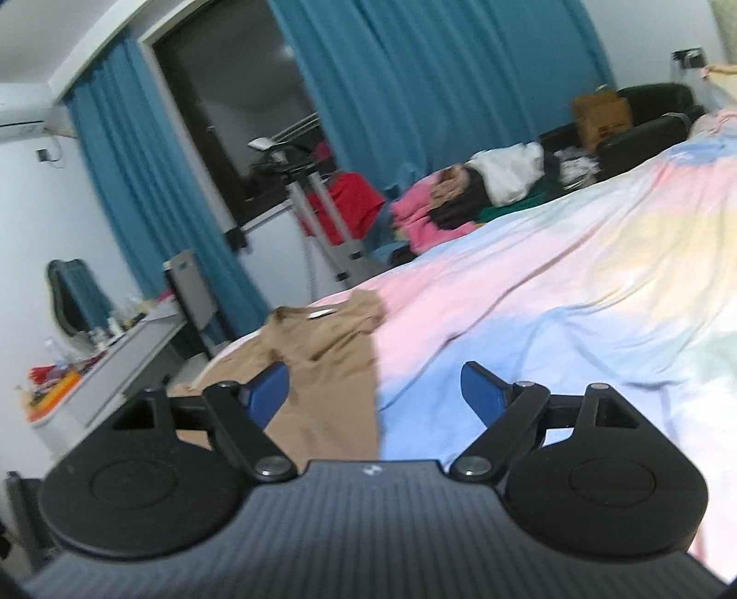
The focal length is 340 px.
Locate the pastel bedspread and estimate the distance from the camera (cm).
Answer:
(553, 258), 49.0 cm

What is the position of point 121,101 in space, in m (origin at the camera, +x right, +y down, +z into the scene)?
(-1.497, -1.100, 1.381)

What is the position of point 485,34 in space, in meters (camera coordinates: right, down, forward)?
(0.543, -1.234, 1.271)

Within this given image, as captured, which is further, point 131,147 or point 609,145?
point 131,147

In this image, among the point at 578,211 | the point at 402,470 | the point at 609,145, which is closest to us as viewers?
the point at 402,470

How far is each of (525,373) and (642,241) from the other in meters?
0.306

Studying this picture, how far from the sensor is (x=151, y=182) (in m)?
1.579

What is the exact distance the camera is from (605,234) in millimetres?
474

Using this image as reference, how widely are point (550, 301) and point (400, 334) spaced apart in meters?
0.224

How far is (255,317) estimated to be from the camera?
1839 millimetres

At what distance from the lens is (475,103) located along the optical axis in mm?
1451

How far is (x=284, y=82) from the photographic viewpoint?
1600 millimetres

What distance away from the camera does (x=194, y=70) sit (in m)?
1.553

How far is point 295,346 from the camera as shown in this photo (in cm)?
61.3

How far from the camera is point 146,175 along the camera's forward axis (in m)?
1.563

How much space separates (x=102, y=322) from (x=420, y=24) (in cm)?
223.3

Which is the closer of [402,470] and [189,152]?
[402,470]

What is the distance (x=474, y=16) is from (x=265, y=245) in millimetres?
1651
